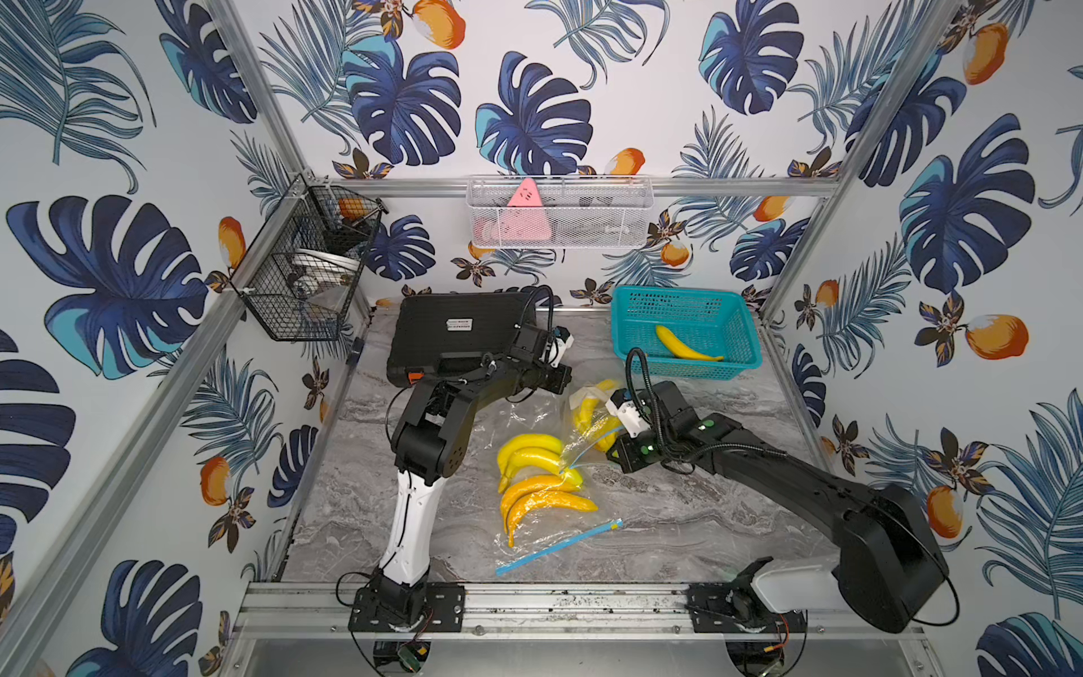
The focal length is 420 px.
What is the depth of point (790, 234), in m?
1.084
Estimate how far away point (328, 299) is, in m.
0.833
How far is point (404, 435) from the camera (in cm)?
59.3
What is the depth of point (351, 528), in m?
0.854
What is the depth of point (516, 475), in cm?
91.6
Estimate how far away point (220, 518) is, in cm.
71.5
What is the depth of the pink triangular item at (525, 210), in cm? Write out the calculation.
Physical size ~ 13.6 cm
Opposite edges: (525, 177), (525, 242)
Size in the image = 242 - 177 = 65 px
Depth = focal length * physical size / size in the image = 420 * 13.6 / 65 = 87.9 cm
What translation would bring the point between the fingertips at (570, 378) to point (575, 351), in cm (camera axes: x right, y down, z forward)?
2.1, -7.0, 11.6
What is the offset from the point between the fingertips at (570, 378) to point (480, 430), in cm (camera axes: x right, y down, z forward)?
-20.7, 11.2, -8.8
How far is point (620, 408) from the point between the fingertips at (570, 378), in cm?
26.8
